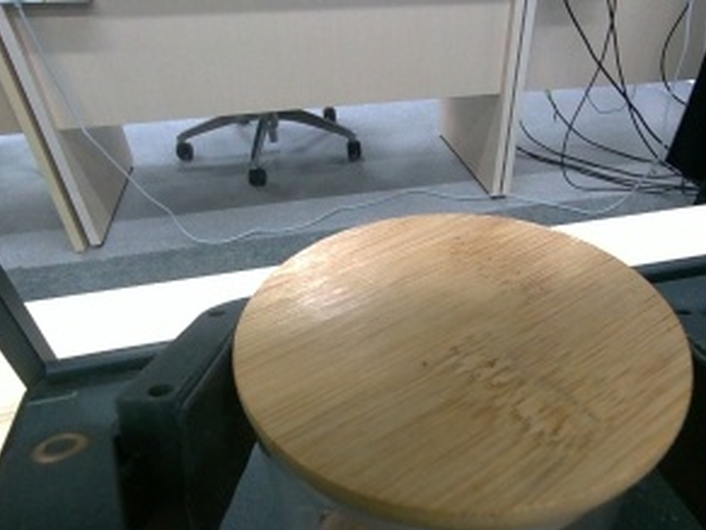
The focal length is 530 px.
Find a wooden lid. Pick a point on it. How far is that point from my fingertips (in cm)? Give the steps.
Where the fingertips would meet: pixel (445, 325), depth ≈ 11.4 cm
Wooden lid: pixel (463, 376), depth ≈ 6.1 cm
Ahead = object depth - fingertip depth = 6.1 - 11.4 = -5.3 cm
Right of the fingertips ≈ -0.2 cm
Down from the fingertips ≈ 0.2 cm
Distance = sqrt(ahead^2 + right^2 + down^2) = sqrt((-5.3)^2 + (-0.2)^2 + 0.2^2) = 5.3 cm
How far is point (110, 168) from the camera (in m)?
1.547
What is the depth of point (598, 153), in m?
1.845
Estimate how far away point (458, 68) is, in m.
1.380
